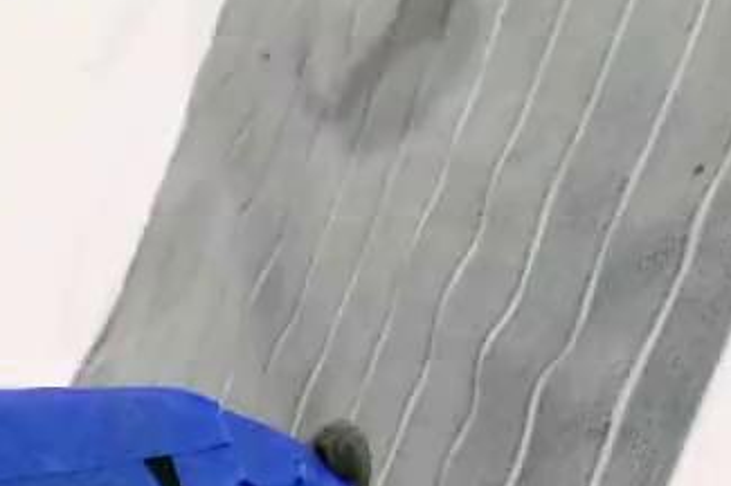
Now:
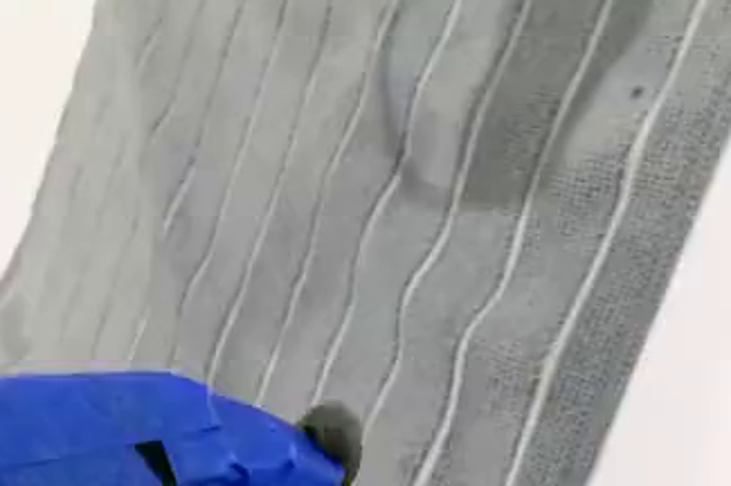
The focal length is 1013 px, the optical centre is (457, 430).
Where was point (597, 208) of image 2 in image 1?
[662, 269]
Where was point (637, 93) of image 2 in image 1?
[699, 170]
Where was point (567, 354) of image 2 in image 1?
[636, 399]
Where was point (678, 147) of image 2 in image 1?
out of view
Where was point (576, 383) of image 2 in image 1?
[645, 425]
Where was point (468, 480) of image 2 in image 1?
out of view
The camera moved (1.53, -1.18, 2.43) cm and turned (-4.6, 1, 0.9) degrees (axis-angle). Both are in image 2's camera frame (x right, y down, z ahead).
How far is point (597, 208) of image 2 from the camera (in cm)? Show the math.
Match in image 1: (662, 269)
Lens distortion: small
With the camera's turn undone = (662, 269) rotated by (4.6, -1, -0.9) degrees = (644, 182)
Shift in x = 644 - 597 = 47 px
Pixels from centre = 644 - 457 = 187 px
Depth = (focal length * move right - pixels from centre * move ahead) / shift = (1013 * 1.53 - 187 * 2.43) / 47 = (1549.89 - 454.41) / 47 = 1095.48 / 47 = 23.3 cm
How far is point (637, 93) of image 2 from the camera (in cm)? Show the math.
Match in image 1: (699, 170)
Lens distortion: small
With the camera's turn undone = (699, 170) rotated by (4.6, -1, -0.9) degrees = (681, 79)
Shift in x = 681 - 637 = 44 px
Pixels from centre = 681 - 457 = 224 px
Depth = (focal length * move right - pixels from centre * move ahead) / shift = (1013 * 1.53 - 224 * 2.43) / 44 = (1549.89 - 544.32) / 44 = 1005.57 / 44 = 22.9 cm
